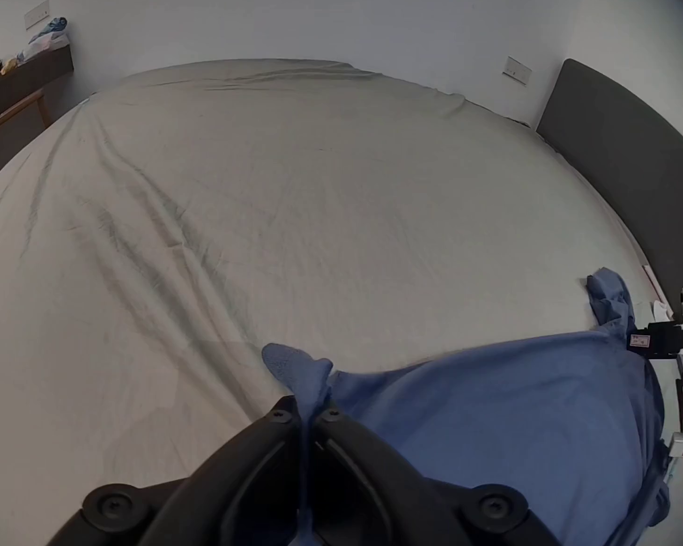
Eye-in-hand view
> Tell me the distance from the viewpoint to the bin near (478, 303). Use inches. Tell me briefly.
I don't see any bin in this image.
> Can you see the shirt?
yes
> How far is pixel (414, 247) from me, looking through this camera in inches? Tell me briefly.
That's 10.2 inches.
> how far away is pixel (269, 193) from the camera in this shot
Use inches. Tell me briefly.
That's 10.5 inches.
